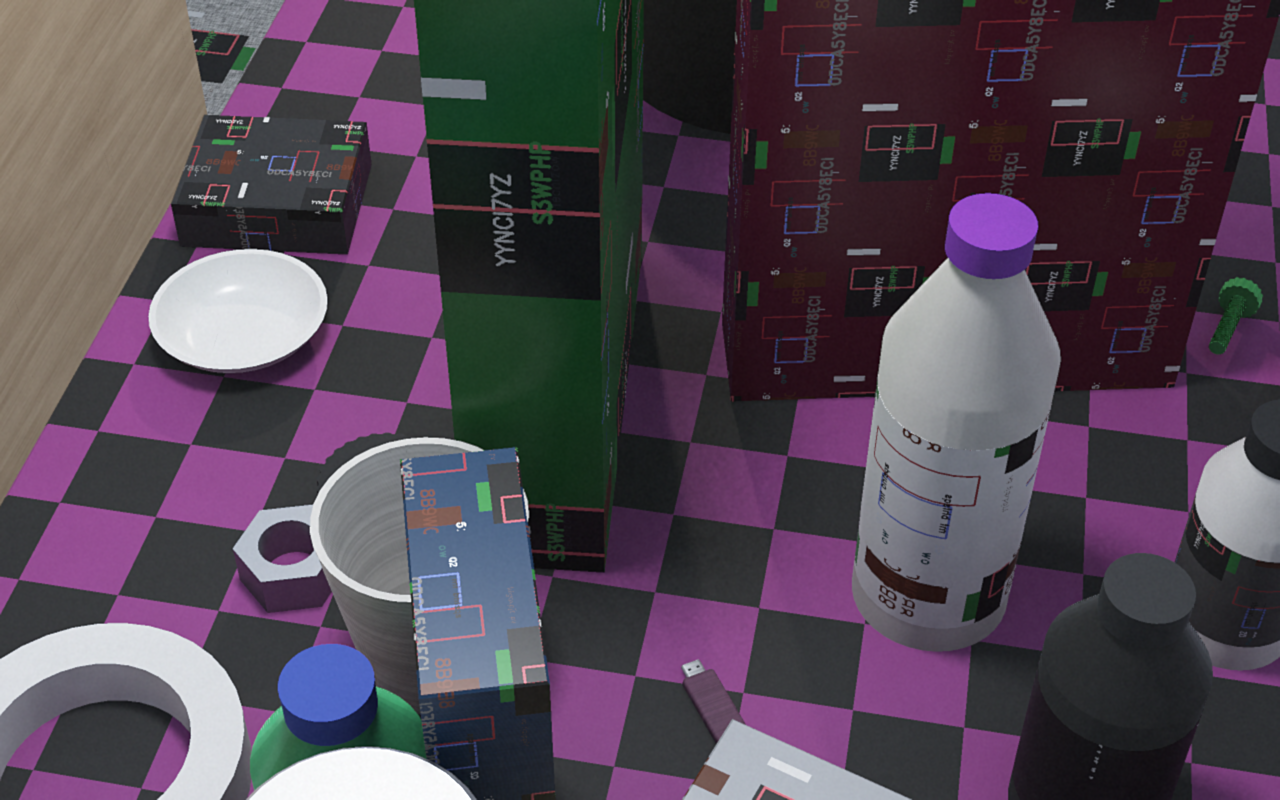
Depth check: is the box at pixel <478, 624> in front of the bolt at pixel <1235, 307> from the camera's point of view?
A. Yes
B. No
A.
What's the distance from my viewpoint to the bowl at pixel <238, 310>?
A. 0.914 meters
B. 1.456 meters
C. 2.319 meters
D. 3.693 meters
A.
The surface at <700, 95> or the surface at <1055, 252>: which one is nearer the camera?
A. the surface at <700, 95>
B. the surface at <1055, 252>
B.
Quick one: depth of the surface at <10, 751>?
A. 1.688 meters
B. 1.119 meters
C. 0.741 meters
C.
